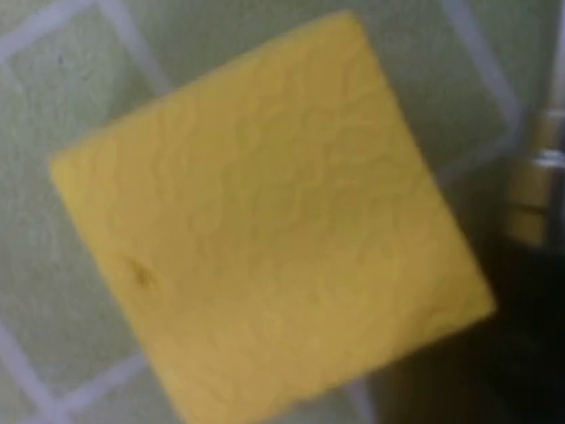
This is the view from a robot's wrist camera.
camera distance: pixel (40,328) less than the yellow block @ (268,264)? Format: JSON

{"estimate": false}

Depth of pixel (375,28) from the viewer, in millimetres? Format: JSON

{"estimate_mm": 113}

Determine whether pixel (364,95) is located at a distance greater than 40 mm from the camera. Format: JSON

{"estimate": true}

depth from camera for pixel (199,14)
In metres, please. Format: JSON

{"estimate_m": 0.111}

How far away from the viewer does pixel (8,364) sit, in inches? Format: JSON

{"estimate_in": 4.8}

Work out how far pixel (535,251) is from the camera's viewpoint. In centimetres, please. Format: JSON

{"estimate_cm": 10.7}

